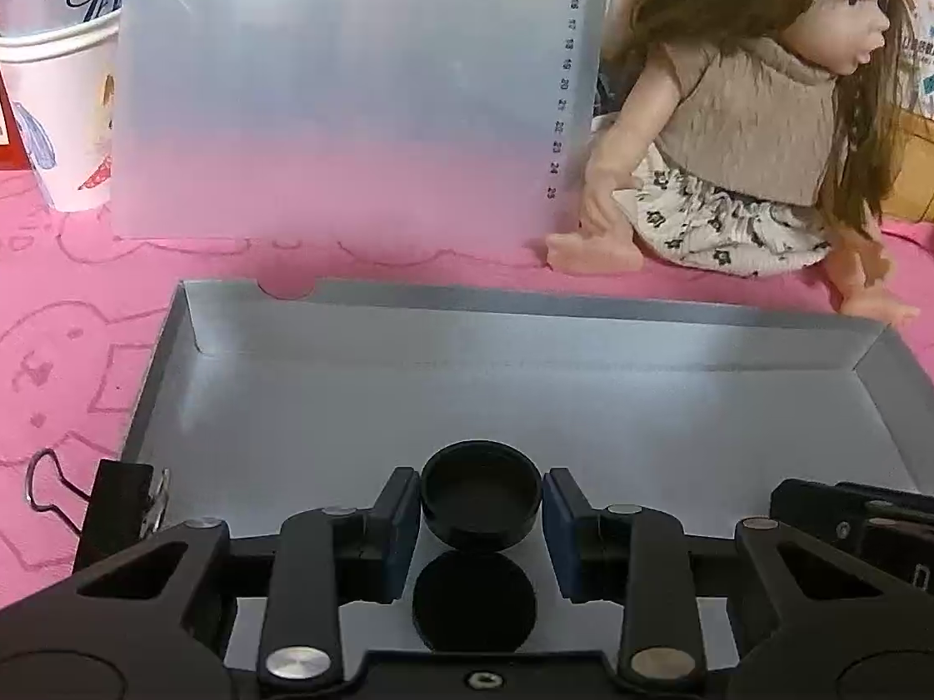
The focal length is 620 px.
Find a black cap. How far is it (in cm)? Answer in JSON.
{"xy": [482, 496], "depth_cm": 16.3}
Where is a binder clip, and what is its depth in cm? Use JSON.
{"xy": [97, 508], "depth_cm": 12.5}
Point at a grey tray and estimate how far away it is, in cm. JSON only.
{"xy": [914, 384], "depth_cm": 22.9}
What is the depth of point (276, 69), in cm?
24.1
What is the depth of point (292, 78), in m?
0.245
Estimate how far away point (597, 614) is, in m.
0.163
